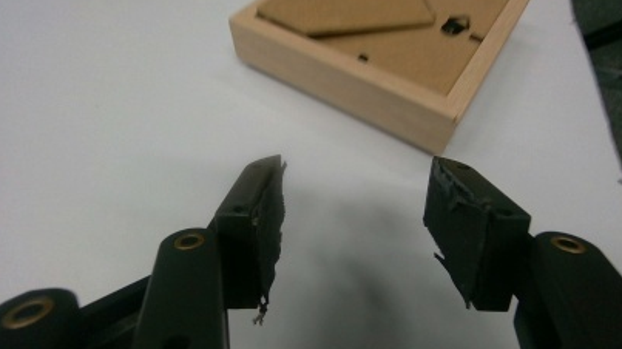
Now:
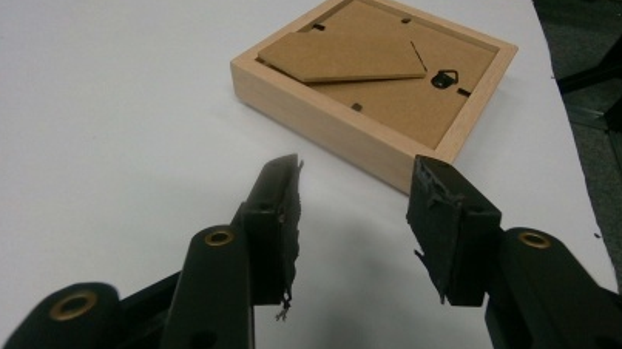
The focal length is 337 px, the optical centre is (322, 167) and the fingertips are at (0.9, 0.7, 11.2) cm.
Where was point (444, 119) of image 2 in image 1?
[456, 65]
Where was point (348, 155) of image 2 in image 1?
[355, 110]
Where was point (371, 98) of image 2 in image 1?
[377, 48]
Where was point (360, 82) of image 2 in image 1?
[366, 33]
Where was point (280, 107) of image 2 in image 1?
[283, 64]
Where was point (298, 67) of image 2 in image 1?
[300, 19]
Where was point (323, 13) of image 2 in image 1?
out of view
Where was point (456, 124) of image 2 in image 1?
[468, 69]
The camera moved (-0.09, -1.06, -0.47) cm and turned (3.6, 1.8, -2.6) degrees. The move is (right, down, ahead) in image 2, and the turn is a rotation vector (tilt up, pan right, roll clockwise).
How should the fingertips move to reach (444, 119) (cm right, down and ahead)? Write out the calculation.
In image 1: (456, 65)
Lens distortion: small
Corrected for the turn = (456, 65) rotated by (-3.6, -1.8, 2.6) degrees = (446, 94)
Parallax in y = 94 - 119 = -25 px
Pixels from centre = 94 - 167 = -73 px
Depth = (focal length * move down - pixels from centre * move ahead) / parallax = (337 * (-1.06) - (-73) * (-0.47)) / (-25) = (-357.22 - 34.31) / (-25) = -391.53 / (-25) = 15.7 cm
Right of the camera = (x - centre x) * depth / focal length = (444 - 322) * 15.7 / 337 = 5.7 cm
Down from the camera = (y - centre y) * depth / focal length = (119 - 167) * 15.7 / 337 = -2.2 cm
Offset = (right, down, depth) - fingertips = (5.7, -2.2, 15.7) - (0.9, 0.7, 11.2) = (4.8, -2.9, 4.5) cm
Between the fingers? no
